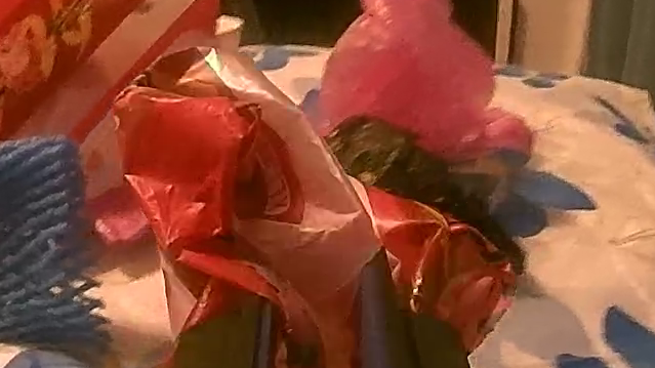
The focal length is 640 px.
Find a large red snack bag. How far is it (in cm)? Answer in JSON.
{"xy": [248, 204], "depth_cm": 12.1}
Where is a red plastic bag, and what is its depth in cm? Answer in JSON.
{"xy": [408, 70], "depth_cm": 26.9}
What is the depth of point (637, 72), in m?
1.06
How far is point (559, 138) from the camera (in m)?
0.39
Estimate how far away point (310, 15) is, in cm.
169.9
